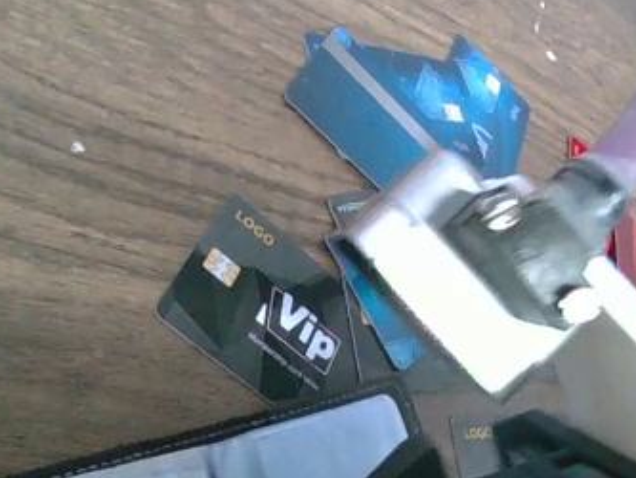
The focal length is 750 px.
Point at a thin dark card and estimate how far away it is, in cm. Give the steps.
Pixel: (251, 299)
Endpoints: (194, 252), (357, 379)
Size in pixels = sqrt((357 - 194)**2 + (379 - 252)**2) = 207 px
True size ~ 6.7 cm
Distance from the camera = focal length * true size / size in pixels = 750 * 6.7 / 207 = 24.3 cm
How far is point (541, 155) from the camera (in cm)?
37.1
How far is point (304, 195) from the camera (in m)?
0.261
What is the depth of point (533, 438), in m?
0.181
